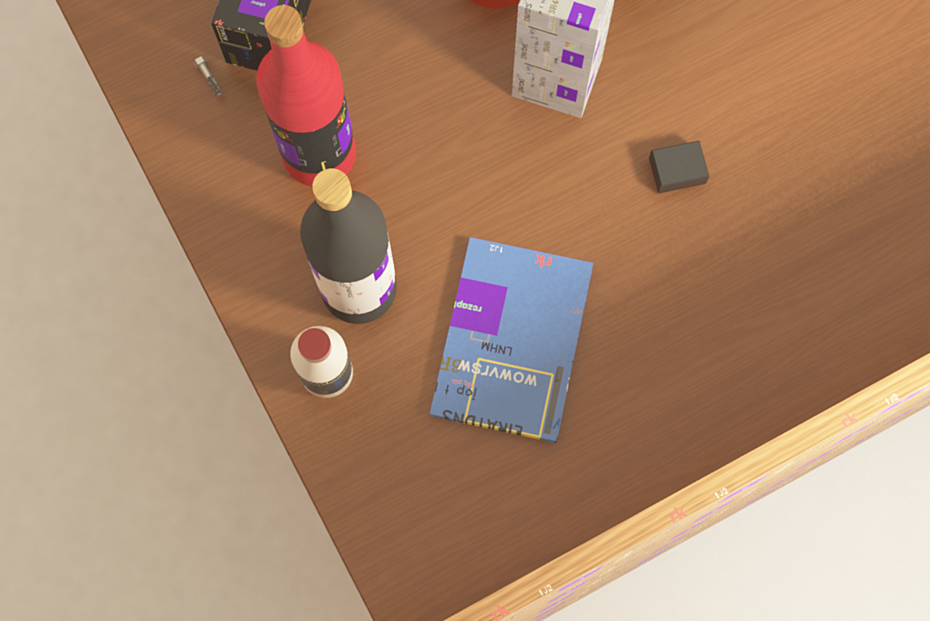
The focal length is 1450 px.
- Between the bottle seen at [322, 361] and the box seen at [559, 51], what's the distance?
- Roughly 1.2 ft.
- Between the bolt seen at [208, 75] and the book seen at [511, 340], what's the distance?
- Roughly 1.4 ft.
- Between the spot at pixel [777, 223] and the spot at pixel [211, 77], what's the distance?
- Roughly 2.0 ft.
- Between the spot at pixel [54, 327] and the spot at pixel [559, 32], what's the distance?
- Roughly 3.5 ft.
